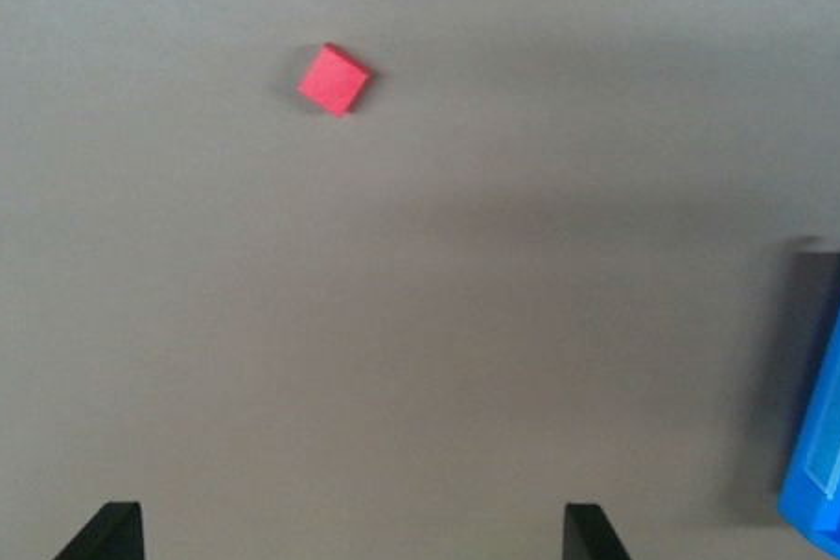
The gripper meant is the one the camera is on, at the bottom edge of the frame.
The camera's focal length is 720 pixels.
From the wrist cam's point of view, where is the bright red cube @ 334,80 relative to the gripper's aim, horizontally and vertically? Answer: left 3.4 centimetres and up 16.8 centimetres
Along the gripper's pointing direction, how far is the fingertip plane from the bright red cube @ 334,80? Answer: roughly 33.0 centimetres
